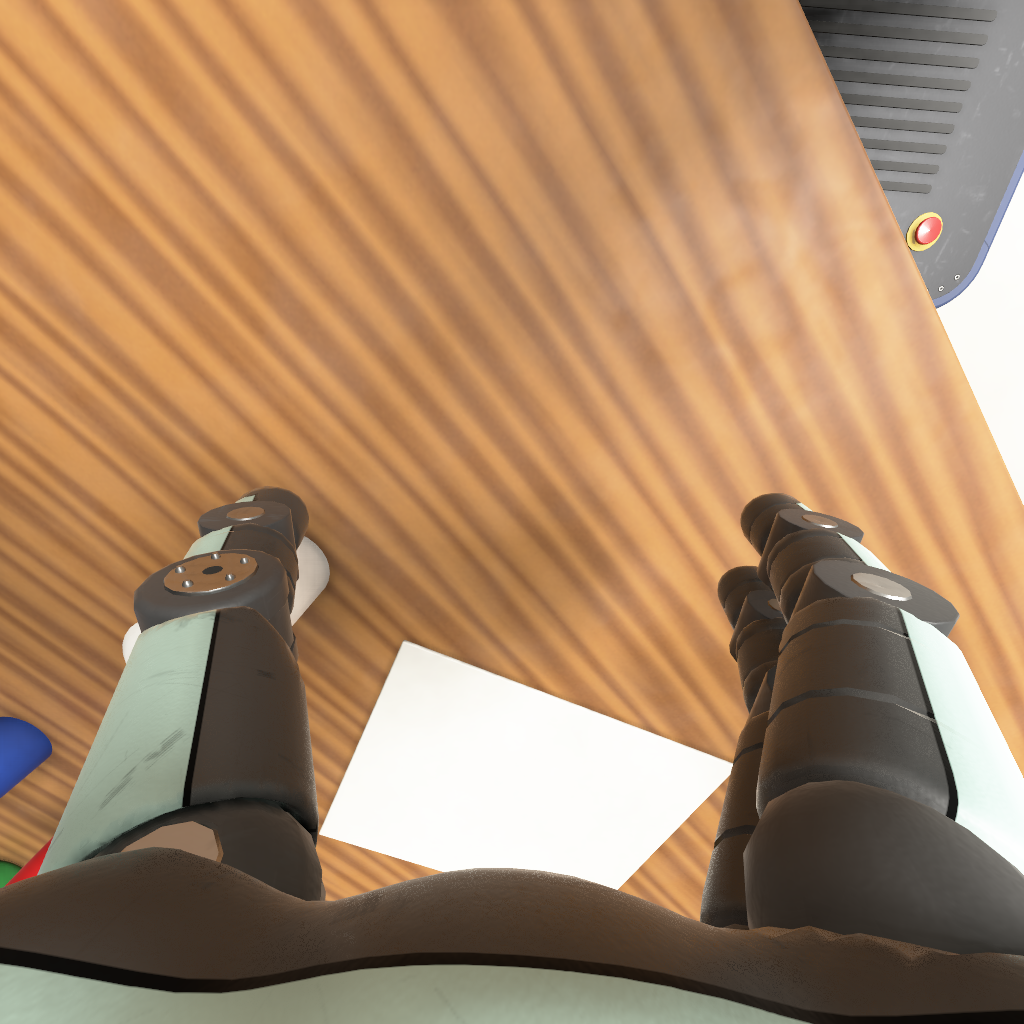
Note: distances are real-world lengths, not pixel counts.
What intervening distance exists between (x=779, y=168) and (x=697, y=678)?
0.969 ft

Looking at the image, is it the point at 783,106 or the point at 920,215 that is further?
the point at 920,215

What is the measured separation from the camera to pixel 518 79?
173mm

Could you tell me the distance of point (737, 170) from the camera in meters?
0.182

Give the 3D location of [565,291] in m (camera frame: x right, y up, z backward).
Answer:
(0.027, 0.111, -0.202)

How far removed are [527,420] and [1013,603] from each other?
335mm

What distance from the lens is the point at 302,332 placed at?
0.212m

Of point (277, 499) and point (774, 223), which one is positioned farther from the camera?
point (774, 223)

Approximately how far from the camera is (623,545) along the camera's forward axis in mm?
252

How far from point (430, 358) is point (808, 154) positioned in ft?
0.641

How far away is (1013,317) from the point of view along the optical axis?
0.846 metres

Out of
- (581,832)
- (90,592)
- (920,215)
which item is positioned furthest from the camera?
(920,215)

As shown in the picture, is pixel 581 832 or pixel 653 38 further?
pixel 581 832

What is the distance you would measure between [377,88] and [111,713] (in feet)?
0.799

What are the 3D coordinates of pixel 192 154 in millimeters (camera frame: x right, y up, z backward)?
(-148, 165, -186)

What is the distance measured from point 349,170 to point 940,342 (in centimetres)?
30.3

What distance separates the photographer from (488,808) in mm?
343

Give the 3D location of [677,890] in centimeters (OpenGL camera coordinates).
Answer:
(15.8, -36.1, -38.3)

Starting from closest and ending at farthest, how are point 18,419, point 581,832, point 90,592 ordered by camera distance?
1. point 18,419
2. point 90,592
3. point 581,832

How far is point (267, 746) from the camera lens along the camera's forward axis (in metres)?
0.056

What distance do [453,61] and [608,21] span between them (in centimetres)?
6.6

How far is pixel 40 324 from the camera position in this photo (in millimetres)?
215

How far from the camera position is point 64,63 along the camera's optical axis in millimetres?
175
